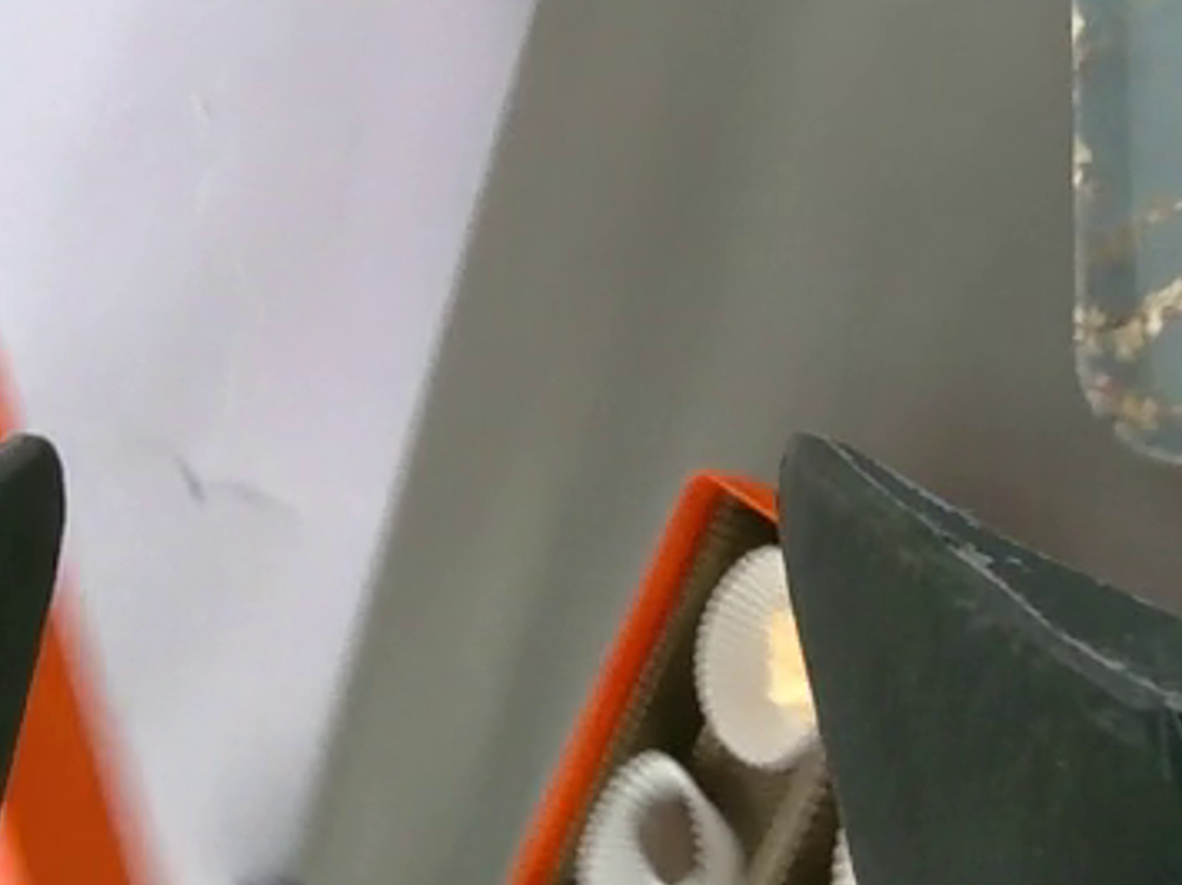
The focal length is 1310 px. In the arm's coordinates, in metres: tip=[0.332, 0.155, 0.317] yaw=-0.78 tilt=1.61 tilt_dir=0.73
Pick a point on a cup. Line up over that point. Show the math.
Cup: pixel (657, 850)
Going straight down, the gripper lands: right of the image
Gap right in the image: about -0.294 m
Gap up in the image: about 0.106 m
Image right, in the arm's axes = (cos(yaw), sin(yaw)) = (cos(-0.78), sin(-0.78)) = (0.711, -0.703)
Image up, in the arm's axes = (-sin(yaw), cos(yaw)) = (0.703, 0.711)
Move = gap right * image right + gap up * image up = -0.294 * (0.711, -0.703) + 0.106 * (0.703, 0.711) = (-0.135, 0.282) m
Goal = tip + move = (0.332, 0.155) + (-0.135, 0.282) = (0.197, 0.437) m
Length of the move = sqrt((-0.135)^2 + 0.282^2) = 0.313 m
Already lined up (within 0.02 m)? 0.313 >= 0.02, so no
